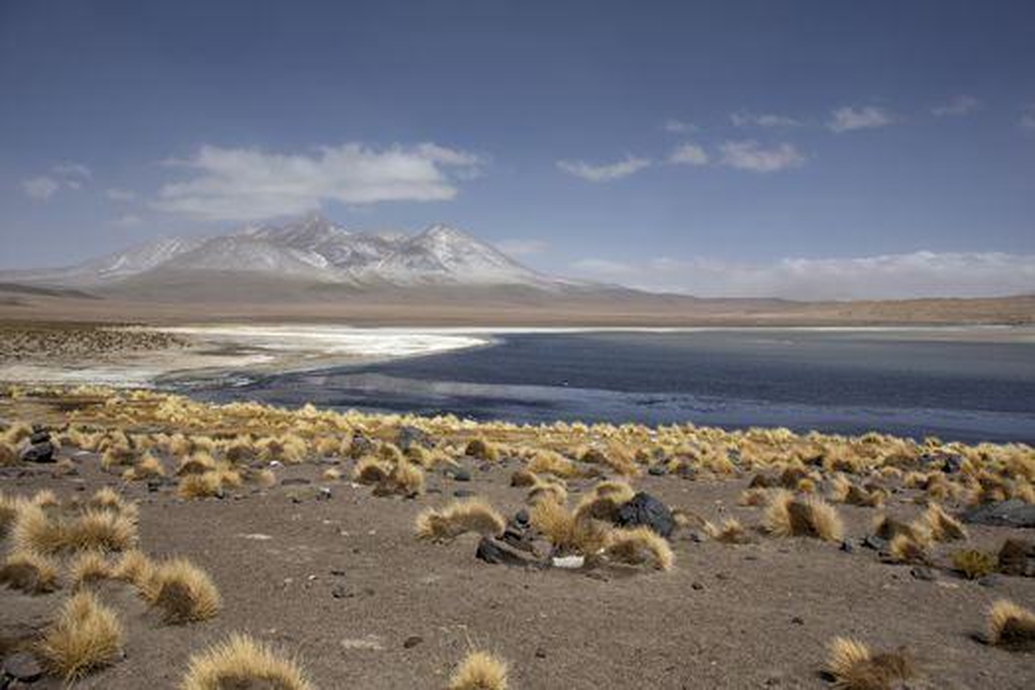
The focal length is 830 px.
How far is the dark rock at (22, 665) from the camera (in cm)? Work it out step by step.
Endpoints: (0, 670), (43, 670)
Physical size ≈ 30.2 cm
Size in the image = 43 − 0 = 43 px
Depth = focal length × physical size / size in the image = 830 × 30.2 / 43 = 582.9 cm
